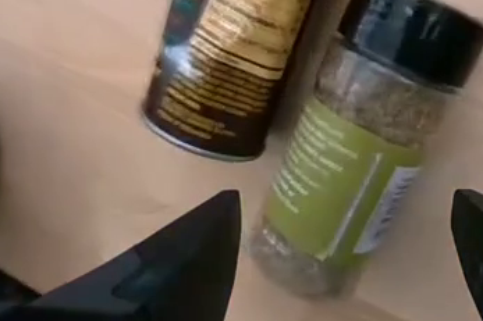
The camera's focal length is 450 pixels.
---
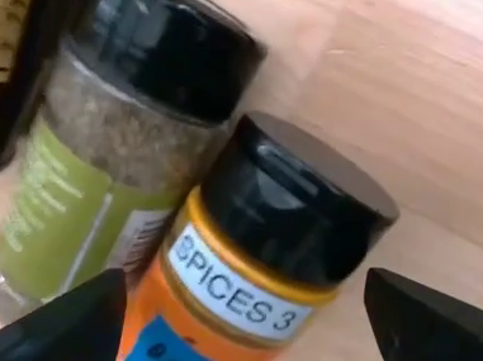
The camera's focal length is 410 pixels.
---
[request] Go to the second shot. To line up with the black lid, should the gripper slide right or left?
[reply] left
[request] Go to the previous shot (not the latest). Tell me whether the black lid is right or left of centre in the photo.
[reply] right
